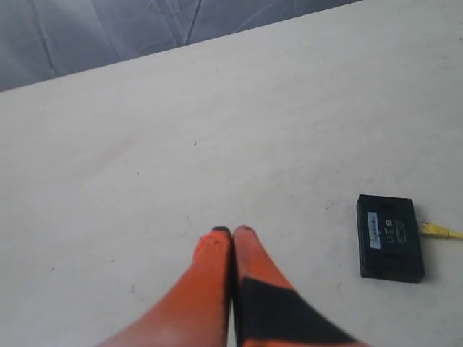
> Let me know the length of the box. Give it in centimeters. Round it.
8 cm.
